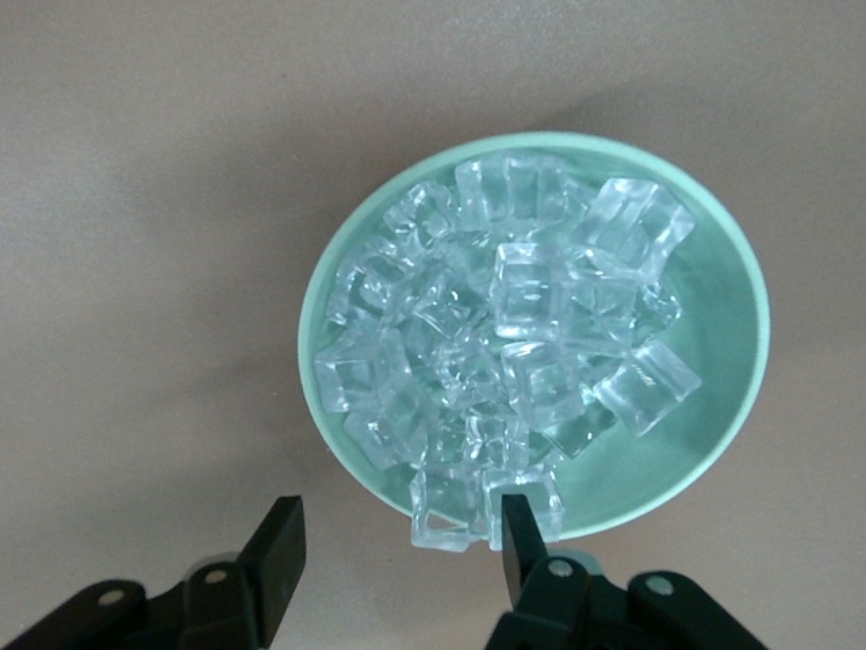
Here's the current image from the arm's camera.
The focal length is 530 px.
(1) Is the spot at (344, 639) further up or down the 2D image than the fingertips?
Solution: In the 2D image, the spot at (344, 639) appears further down.
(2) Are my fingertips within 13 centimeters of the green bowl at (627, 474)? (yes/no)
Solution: yes
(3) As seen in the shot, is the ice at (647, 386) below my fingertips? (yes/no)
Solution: No.
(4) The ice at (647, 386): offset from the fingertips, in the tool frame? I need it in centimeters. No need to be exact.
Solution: Shift 8 centimeters right, 4 centimeters up and 1 centimeter forward.
